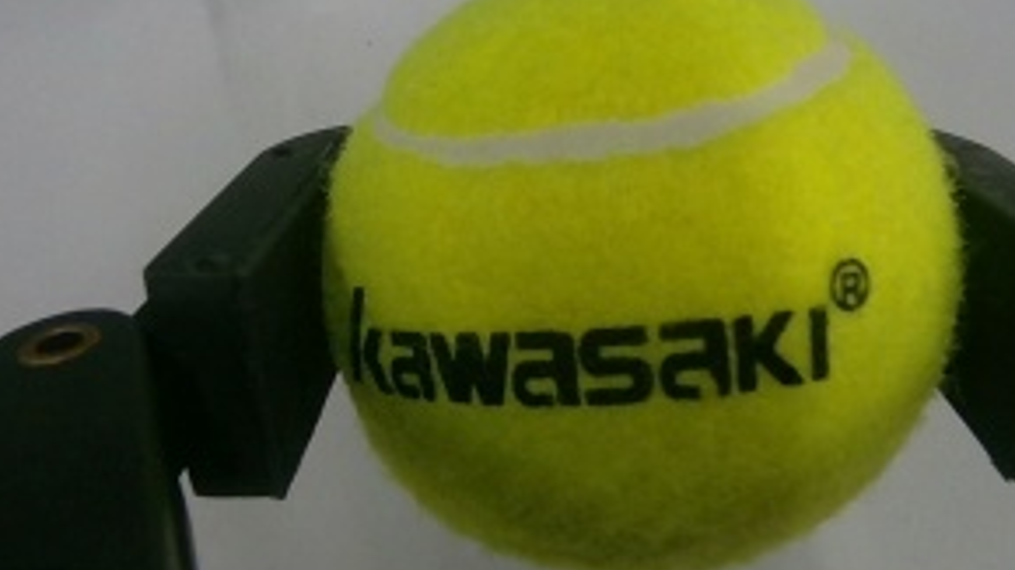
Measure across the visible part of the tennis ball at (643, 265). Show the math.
Real span ≈ 6.5 cm
Opposite edges: (327, 265), (960, 265)
Span in pixels = 960 - 327 = 633 px
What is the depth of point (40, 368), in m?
0.07
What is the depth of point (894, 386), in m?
0.07
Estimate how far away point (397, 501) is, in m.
0.17
